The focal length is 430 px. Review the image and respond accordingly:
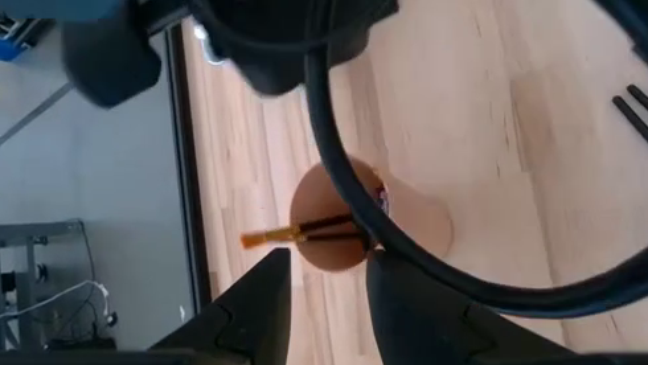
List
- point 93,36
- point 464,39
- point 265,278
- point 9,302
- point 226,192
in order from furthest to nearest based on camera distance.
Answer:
point 9,302 → point 226,192 → point 464,39 → point 93,36 → point 265,278

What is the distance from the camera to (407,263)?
0.096m

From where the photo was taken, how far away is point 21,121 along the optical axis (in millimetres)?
3125

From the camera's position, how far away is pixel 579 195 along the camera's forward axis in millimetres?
311

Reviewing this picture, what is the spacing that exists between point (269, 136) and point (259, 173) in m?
0.044

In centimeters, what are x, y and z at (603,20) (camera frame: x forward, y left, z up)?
(30.8, -19.0, 11.0)

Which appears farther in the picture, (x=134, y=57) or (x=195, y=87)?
(x=195, y=87)

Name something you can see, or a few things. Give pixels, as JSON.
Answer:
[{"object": "black cable", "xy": [487, 284]}]

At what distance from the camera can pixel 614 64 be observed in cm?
30.4

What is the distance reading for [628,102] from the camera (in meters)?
0.299

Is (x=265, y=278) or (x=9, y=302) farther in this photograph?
(x=9, y=302)

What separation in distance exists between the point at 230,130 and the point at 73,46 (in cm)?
36.3

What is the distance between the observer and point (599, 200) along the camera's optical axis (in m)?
0.305

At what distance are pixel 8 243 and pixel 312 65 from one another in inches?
112.34

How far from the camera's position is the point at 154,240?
2.058 m

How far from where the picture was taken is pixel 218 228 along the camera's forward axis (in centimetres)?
53.3

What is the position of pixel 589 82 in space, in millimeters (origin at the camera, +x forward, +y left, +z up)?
(312, -183, 69)

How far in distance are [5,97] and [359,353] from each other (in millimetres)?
4020
